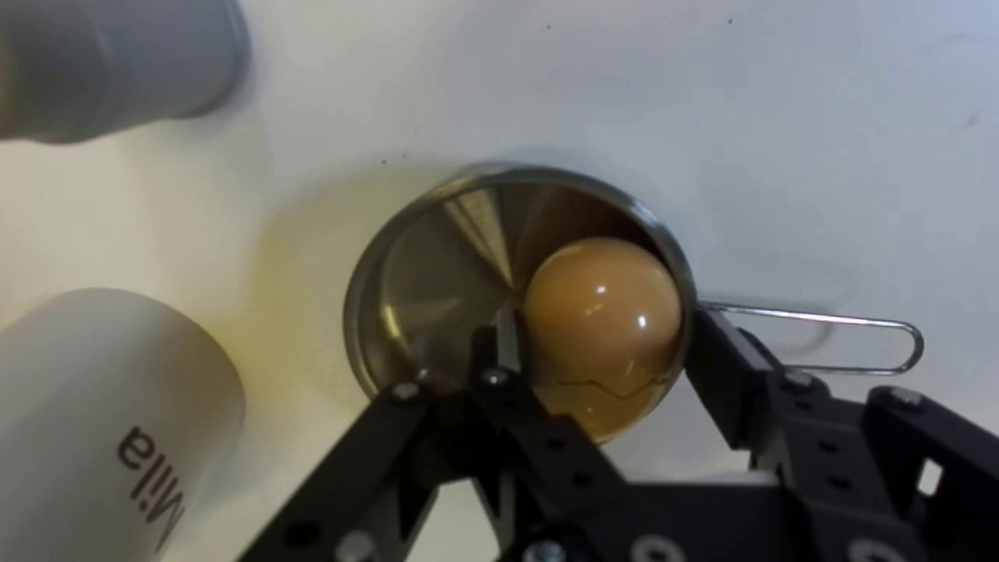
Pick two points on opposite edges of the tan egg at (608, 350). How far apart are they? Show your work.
Physical size ~ 5.6 cm
Endpoints: (591, 237), (621, 433)
Apparent size = sqrt((621 - 591)**2 + (433 - 237)**2) = 198 px
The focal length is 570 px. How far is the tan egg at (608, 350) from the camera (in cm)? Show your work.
Depth = focal length * physical size / apparent size = 570 * 5.6 / 198 = 16.1 cm
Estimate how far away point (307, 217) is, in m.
0.174
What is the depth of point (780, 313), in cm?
17.9
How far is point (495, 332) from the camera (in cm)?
15.6
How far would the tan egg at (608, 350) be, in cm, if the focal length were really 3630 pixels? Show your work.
Depth = focal length * physical size / apparent size = 3630 * 5.6 / 198 = 102.7 cm
